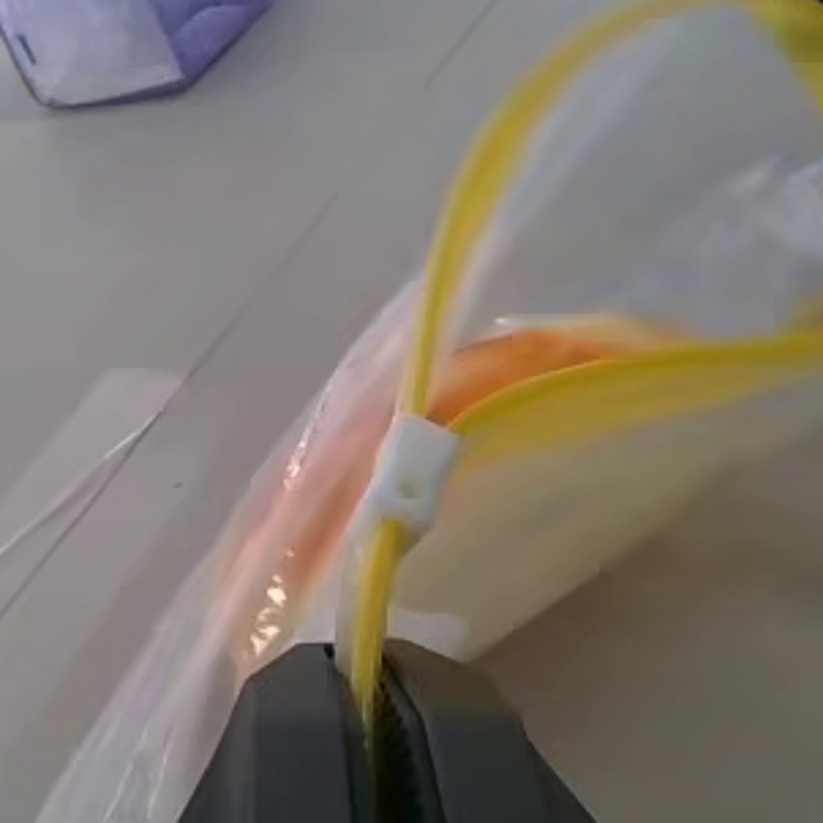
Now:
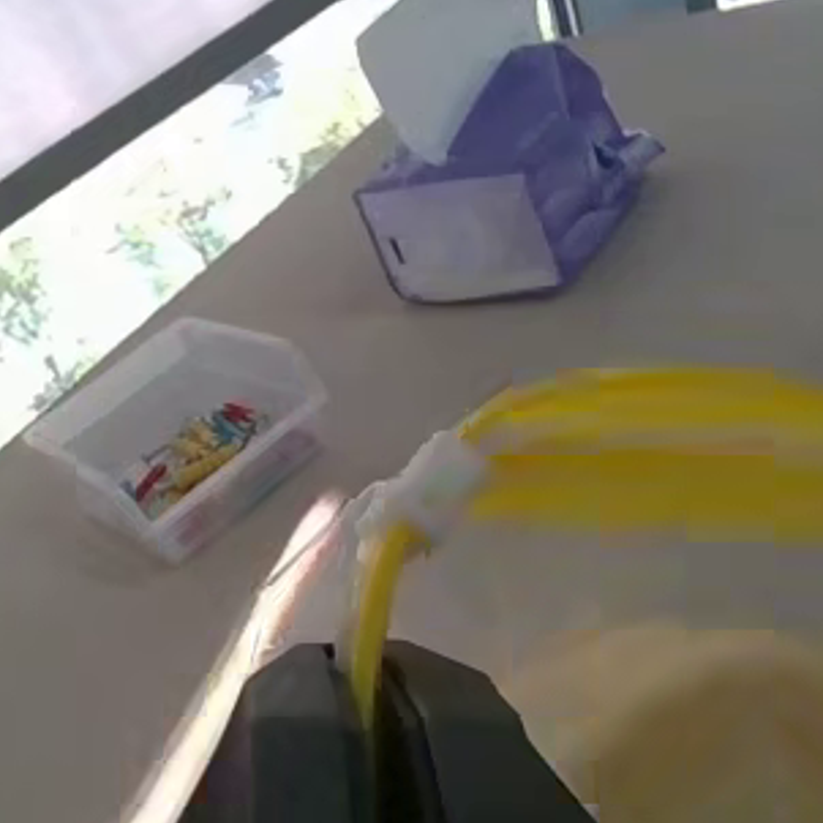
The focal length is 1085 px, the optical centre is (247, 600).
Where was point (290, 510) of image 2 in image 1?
out of view
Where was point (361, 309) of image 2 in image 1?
[2, 117]
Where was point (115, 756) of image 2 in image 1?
out of view
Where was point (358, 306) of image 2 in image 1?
[0, 115]
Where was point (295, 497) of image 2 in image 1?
out of view
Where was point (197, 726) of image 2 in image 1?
out of view
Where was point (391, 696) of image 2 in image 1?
on the gripper
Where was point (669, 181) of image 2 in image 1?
out of view
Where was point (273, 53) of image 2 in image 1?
out of view
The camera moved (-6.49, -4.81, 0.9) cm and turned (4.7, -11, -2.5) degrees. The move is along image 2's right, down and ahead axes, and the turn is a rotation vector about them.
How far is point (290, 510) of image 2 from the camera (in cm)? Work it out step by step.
In image 1: out of view, so can't triangulate
Depth by eye ~ 44.4 cm
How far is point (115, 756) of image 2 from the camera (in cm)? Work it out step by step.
In image 1: out of view, so can't triangulate
Depth by eye ~ 37.4 cm
